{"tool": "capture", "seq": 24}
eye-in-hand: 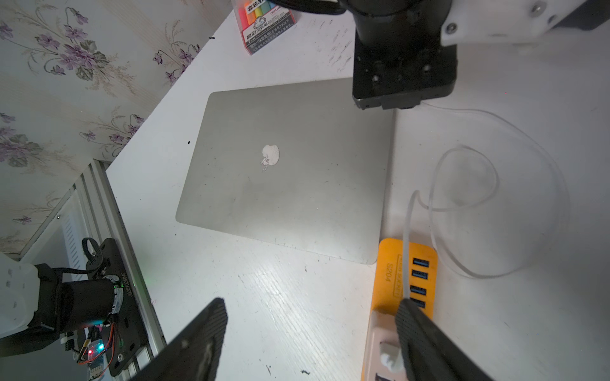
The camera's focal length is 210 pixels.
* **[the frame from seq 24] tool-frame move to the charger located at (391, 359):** Right by 0.055 m / down by 0.063 m / forward by 0.015 m
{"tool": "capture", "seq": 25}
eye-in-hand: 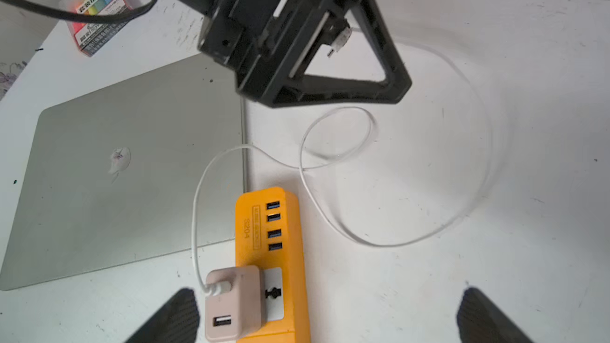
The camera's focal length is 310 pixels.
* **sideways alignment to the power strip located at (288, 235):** Left by 0.027 m
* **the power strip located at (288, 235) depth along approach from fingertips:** 0.137 m
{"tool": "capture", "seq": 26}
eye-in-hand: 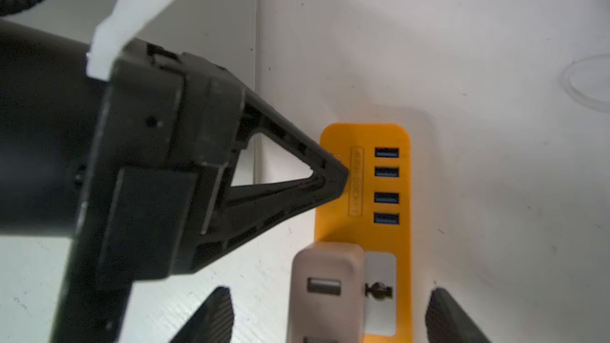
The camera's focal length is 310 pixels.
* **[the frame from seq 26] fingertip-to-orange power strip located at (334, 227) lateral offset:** Right by 0.006 m
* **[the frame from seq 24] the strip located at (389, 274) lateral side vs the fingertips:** Right
